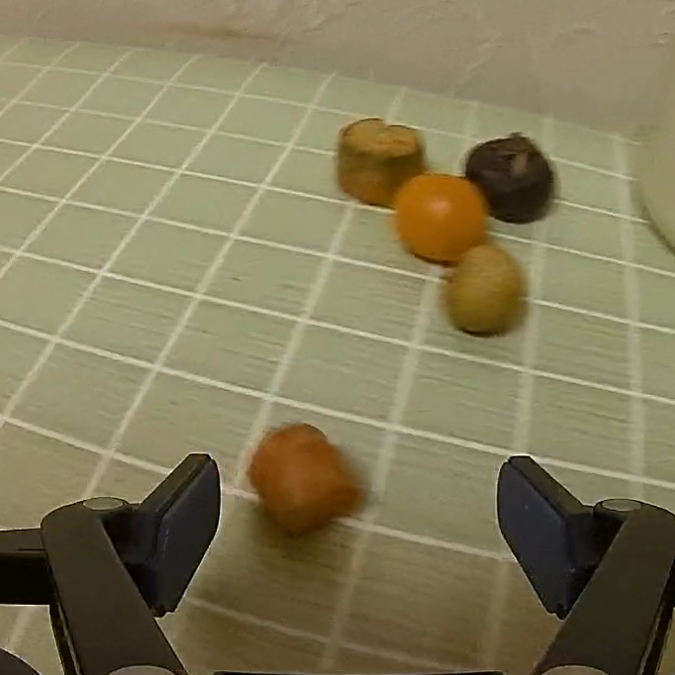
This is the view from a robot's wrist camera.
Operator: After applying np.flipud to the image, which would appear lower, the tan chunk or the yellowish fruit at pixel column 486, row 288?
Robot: the tan chunk
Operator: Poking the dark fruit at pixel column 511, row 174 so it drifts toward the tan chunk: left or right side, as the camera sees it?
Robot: right
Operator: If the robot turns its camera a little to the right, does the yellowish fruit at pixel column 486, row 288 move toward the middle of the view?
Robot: yes
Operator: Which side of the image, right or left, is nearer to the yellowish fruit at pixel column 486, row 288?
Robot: right
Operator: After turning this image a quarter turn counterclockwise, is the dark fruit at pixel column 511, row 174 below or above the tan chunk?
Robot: above
